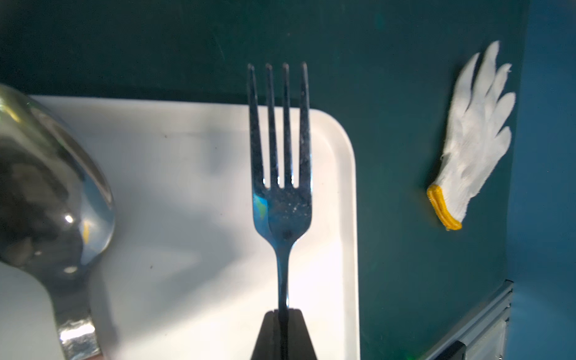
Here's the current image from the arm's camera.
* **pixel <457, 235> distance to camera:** 269 millimeters
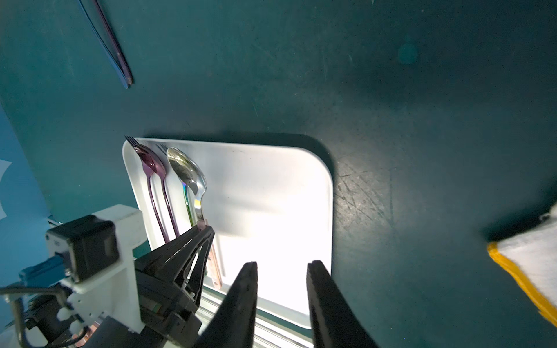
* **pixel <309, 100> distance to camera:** 175 millimeters
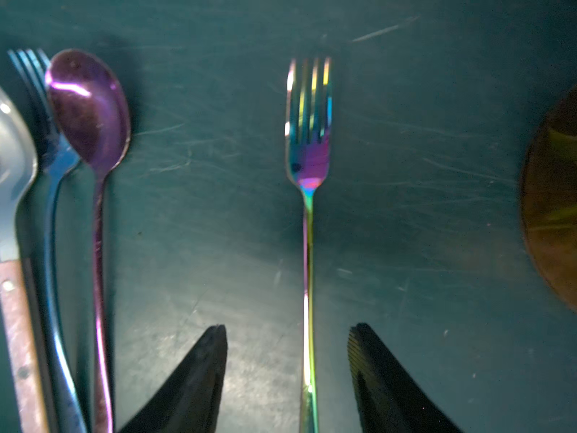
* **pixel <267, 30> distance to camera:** 138 millimeters
